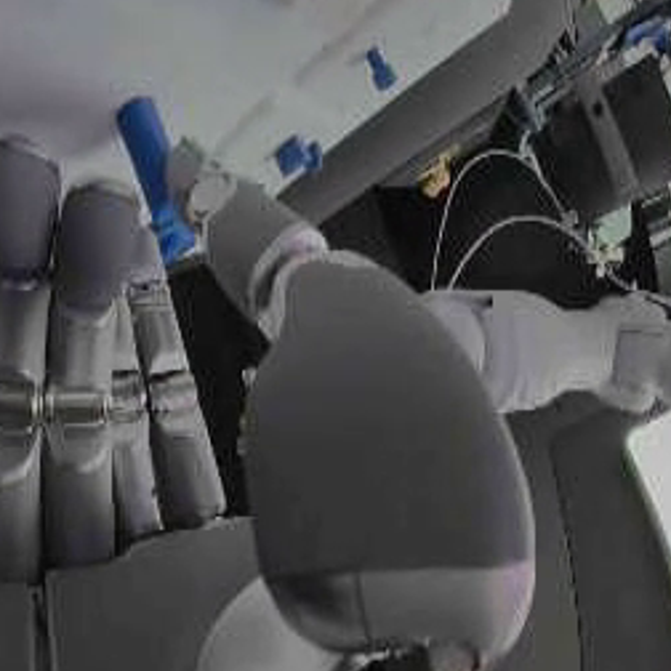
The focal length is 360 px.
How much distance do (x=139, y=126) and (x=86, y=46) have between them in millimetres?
37

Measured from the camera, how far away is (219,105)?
0.159 metres

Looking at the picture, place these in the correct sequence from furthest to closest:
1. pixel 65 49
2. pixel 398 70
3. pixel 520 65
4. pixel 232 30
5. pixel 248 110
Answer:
pixel 520 65, pixel 398 70, pixel 248 110, pixel 232 30, pixel 65 49

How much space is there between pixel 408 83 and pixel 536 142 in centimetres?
102.9

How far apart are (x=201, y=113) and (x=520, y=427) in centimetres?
296.4

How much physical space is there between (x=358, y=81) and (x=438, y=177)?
2023 mm

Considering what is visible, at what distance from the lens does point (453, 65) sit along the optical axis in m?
0.319

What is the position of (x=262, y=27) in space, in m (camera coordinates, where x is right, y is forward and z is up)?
(-0.024, 0.127, 0.103)

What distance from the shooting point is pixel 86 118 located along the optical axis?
0.341 feet

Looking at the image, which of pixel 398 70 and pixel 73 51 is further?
pixel 398 70

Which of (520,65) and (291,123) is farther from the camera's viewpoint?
(520,65)

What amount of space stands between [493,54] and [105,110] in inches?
15.92

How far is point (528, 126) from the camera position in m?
0.997

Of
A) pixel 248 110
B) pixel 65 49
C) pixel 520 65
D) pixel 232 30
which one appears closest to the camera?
pixel 65 49

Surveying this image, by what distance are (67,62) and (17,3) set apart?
1.12 inches

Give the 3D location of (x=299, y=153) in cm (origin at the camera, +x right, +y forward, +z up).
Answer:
(-2.1, 23.8, 10.2)

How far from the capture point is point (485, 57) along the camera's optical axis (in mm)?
343

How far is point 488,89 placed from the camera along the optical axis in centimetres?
49.5

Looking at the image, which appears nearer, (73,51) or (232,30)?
(73,51)

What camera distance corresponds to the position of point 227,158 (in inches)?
8.60

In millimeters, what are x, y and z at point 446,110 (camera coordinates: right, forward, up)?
(171, 478, 250)

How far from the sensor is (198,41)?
0.365 feet

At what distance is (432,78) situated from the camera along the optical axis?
12.80 inches
